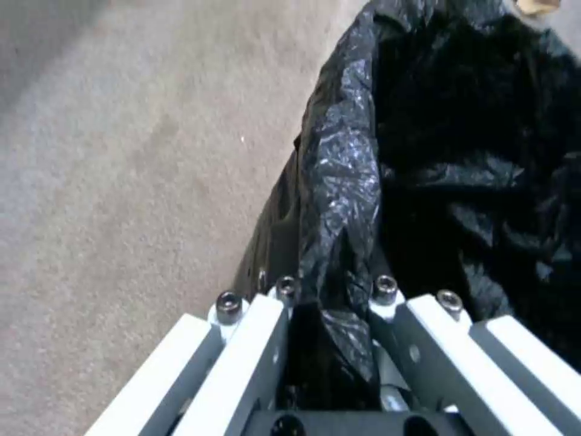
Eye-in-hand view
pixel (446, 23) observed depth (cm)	16
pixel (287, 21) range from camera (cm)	54
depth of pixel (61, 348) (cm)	29
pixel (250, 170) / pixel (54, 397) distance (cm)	28
